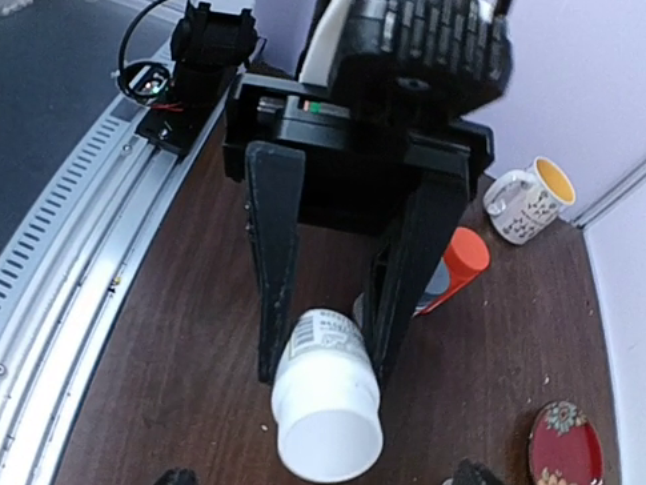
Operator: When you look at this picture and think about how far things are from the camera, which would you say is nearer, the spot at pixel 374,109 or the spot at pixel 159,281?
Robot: It's the spot at pixel 374,109.
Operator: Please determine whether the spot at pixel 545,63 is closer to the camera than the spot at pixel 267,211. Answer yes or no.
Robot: No.
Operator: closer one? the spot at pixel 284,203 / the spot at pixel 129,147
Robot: I'd say the spot at pixel 284,203.
